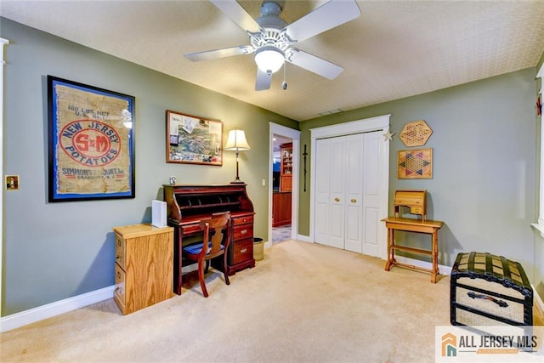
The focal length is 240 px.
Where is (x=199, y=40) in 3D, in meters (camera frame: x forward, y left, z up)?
(2.10, 0.64, 1.25)

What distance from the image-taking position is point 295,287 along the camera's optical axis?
2.68 metres

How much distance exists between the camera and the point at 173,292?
252cm

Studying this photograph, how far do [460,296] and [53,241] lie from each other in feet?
13.0

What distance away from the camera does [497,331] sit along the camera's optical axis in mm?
1890

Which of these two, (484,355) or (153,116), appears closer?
(484,355)

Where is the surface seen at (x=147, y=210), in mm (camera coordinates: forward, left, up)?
(2721, 1429, -332)

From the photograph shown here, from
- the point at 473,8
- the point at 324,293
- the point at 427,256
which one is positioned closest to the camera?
the point at 473,8

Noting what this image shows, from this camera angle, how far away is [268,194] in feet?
13.9

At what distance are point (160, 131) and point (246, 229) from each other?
5.41 feet

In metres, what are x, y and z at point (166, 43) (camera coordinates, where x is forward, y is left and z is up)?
(2.17, 0.97, 1.26)

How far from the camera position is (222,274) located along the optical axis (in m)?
3.07

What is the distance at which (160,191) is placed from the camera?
2.85 metres

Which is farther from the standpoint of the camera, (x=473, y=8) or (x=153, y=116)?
(x=153, y=116)

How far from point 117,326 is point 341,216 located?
11.4 feet

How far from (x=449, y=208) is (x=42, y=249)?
443cm

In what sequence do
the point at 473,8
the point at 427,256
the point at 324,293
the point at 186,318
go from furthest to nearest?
the point at 427,256 → the point at 324,293 → the point at 186,318 → the point at 473,8

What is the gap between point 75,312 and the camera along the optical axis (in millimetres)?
2156

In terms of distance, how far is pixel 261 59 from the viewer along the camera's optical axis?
166 cm

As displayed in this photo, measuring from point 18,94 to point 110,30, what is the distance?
0.91m

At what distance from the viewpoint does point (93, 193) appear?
232 centimetres

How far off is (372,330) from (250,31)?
2447mm

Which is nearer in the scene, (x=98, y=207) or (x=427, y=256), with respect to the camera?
(x=98, y=207)
